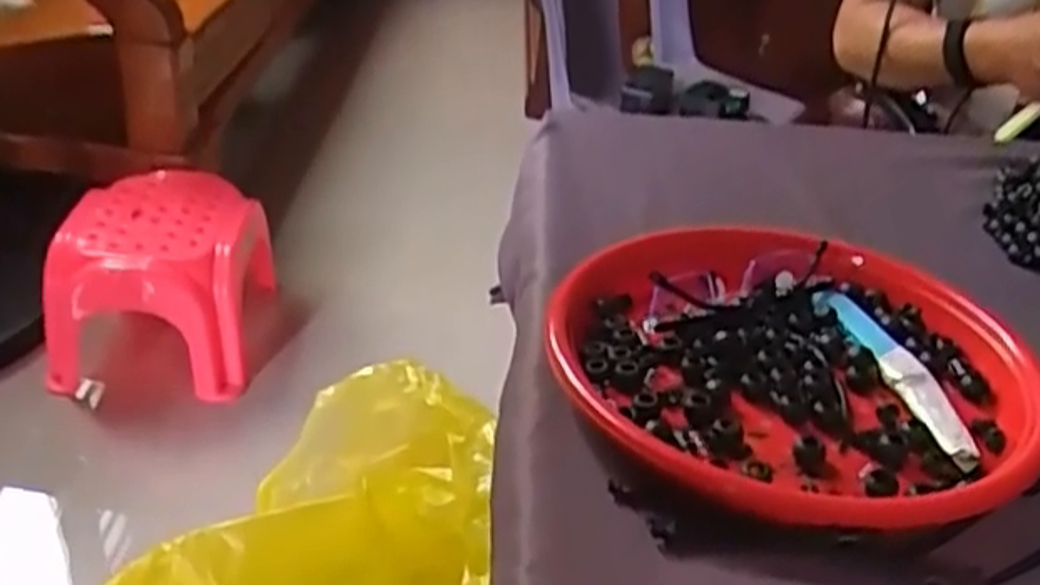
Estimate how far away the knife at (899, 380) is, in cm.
56.1
